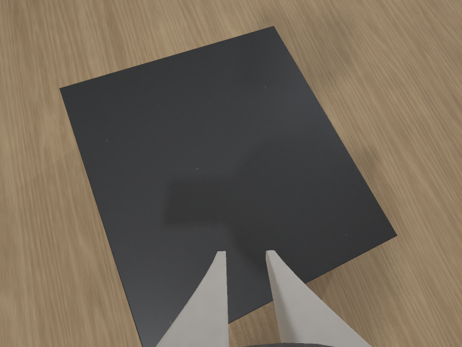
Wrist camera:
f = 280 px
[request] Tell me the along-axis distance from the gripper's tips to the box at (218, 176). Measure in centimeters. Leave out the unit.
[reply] 9.6
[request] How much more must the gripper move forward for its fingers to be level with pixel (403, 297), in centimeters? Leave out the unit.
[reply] 10.4
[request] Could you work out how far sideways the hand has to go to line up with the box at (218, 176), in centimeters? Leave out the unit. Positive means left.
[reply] +1.2
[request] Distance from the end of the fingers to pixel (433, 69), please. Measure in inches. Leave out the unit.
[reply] 15.4
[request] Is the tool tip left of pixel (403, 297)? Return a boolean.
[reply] True
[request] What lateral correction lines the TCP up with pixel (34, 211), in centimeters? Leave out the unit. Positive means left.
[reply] +18.4
